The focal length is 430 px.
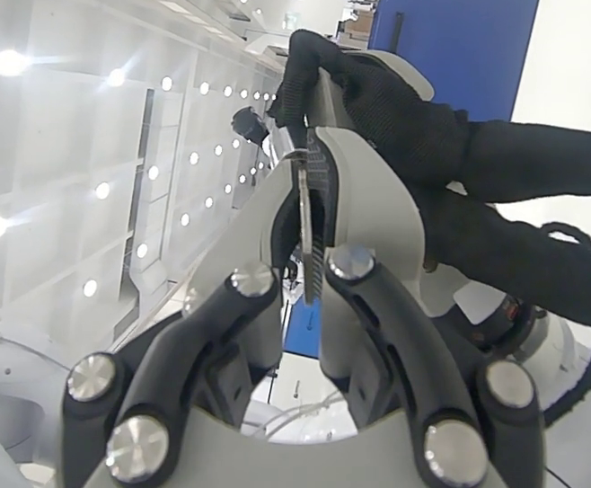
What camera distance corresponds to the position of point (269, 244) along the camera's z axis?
101 millimetres

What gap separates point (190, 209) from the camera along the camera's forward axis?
248.99 inches

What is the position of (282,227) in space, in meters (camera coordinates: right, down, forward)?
(-0.003, -0.004, 0.106)

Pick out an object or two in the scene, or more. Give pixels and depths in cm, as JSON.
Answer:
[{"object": "flat key", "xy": [307, 231], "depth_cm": 11.5}]

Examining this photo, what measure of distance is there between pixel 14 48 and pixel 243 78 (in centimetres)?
326.6

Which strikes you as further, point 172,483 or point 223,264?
point 223,264

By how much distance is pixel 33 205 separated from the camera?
12.624 feet

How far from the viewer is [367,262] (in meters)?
0.090

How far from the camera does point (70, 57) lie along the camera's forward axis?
369.6cm

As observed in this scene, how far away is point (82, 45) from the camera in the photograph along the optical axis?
3782 millimetres

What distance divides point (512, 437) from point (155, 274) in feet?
21.150

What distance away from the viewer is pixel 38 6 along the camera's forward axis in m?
3.172

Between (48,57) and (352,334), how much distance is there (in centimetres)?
434.4

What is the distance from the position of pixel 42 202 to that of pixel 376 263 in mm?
4564

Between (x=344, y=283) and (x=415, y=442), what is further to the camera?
(x=344, y=283)

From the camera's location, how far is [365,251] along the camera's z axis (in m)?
0.092

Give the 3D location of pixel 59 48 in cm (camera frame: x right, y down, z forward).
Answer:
(-212.6, -174.1, 354.5)

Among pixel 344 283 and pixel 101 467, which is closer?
pixel 101 467
